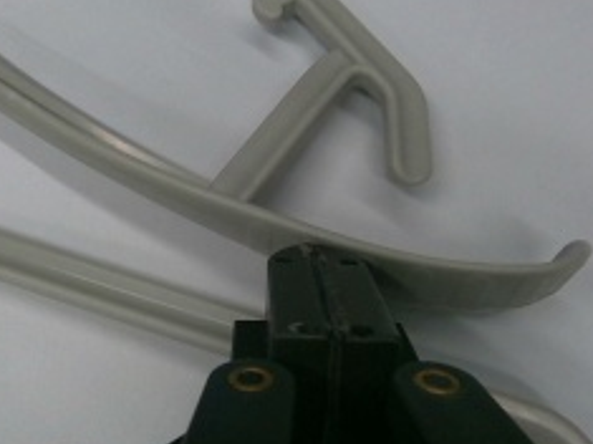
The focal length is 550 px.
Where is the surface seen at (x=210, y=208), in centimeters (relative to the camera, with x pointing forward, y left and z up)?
(11.7, 1.9, 0.3)

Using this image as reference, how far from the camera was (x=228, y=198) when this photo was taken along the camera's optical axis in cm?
10.6

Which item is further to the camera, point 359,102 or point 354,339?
point 359,102

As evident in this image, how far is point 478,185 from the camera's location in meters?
0.137

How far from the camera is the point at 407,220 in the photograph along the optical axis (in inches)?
5.20

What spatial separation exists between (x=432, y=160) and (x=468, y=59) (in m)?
0.038

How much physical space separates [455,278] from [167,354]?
6.4cm

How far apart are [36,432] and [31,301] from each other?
0.095ft

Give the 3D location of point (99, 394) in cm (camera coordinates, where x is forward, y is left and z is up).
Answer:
(11.4, 4.2, -3.7)

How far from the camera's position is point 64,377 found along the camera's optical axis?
0.115 meters

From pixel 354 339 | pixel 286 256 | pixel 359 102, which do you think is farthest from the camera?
pixel 359 102

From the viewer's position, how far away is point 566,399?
120 mm

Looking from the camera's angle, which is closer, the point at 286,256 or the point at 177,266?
the point at 286,256

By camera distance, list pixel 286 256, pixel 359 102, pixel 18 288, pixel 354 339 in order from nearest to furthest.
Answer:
pixel 354 339 < pixel 286 256 < pixel 18 288 < pixel 359 102

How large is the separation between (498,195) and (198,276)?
0.243 ft

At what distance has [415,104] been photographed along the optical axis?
0.133 m

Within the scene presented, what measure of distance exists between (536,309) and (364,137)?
0.185ft

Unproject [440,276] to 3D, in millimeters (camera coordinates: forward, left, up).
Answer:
(88, -23, -9)

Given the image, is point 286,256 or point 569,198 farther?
point 569,198

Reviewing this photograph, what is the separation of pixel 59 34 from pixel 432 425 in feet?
0.446

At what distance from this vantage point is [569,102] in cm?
14.6

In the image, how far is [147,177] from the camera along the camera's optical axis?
0.118m

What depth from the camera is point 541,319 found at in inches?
4.95
